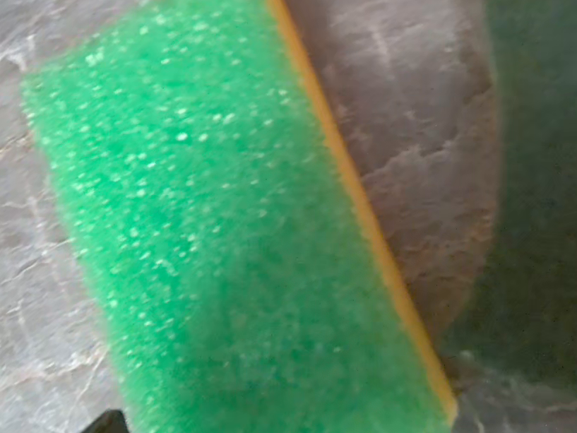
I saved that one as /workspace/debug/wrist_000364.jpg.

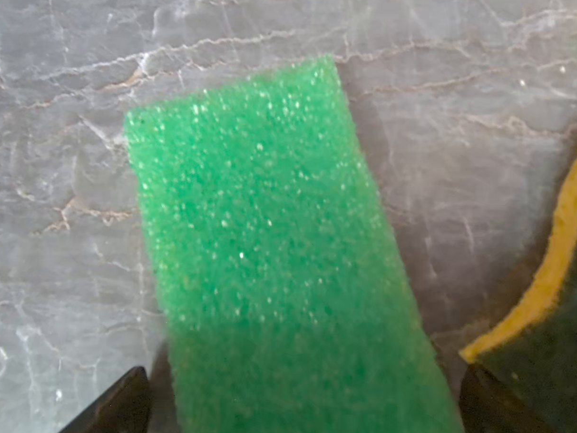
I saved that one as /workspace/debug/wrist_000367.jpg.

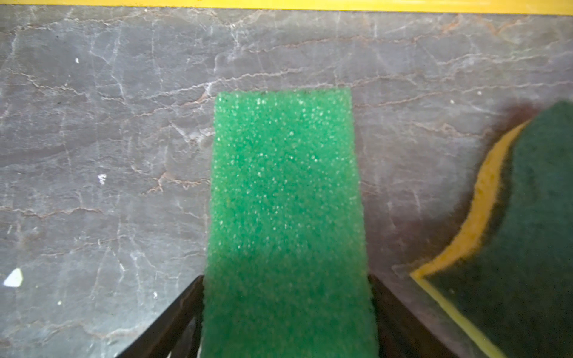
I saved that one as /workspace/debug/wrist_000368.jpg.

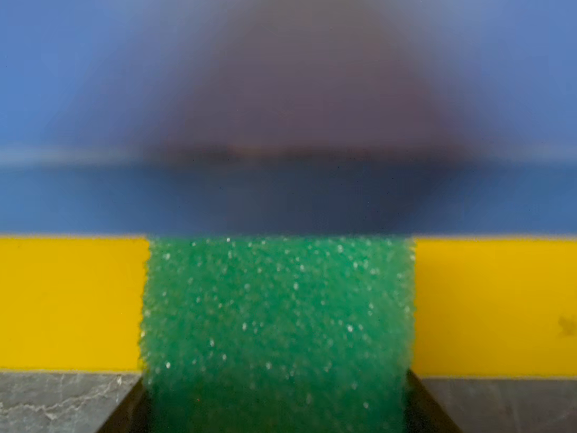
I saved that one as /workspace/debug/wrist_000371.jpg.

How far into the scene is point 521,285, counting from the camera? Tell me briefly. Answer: Estimated at 0.157 meters.
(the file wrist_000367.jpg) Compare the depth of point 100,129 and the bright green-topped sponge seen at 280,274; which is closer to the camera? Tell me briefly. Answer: The bright green-topped sponge seen at 280,274.
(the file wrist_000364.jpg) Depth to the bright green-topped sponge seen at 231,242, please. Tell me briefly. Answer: Approximately 0.110 meters.
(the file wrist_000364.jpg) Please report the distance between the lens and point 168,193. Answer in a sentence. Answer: Point 168,193 sits about 0.115 meters away.
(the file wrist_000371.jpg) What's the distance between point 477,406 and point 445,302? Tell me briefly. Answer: ~0.037 meters
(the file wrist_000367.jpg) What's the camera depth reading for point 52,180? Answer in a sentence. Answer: The depth is 0.115 meters.
